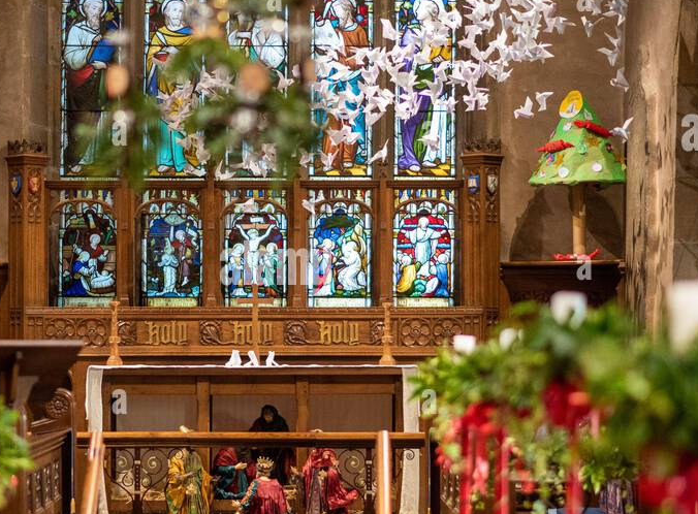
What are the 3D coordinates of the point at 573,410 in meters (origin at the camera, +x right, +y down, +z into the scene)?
(0.48, 0.33, 3.44)

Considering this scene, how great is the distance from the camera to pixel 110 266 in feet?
37.0

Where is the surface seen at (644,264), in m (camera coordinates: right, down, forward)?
(1.94, 0.05, 10.53)

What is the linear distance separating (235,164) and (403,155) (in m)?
1.47

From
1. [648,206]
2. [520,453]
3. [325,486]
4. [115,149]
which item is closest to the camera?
[115,149]

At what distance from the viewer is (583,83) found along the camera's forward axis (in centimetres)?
1154

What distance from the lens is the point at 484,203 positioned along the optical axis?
10.9 meters

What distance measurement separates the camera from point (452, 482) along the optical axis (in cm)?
712

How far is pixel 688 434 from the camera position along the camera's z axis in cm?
299

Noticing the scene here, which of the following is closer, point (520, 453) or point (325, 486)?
point (520, 453)

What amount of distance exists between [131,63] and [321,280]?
2193 millimetres

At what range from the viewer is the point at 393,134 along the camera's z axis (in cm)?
1187

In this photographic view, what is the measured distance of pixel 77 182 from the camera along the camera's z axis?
1101cm

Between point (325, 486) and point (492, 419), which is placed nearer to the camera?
point (492, 419)

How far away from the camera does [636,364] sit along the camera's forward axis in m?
3.08

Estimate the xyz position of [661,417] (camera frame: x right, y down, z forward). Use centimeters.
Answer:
(59, 30, 302)

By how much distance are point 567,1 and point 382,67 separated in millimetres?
1546

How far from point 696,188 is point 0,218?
16.0 ft

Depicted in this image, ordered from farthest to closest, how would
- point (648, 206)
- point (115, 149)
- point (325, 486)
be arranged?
point (648, 206)
point (325, 486)
point (115, 149)

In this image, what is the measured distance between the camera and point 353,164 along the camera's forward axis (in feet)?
38.8

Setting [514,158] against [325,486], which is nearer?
[325,486]

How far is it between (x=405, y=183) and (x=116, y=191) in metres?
2.03

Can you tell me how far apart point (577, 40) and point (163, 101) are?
3.00 metres
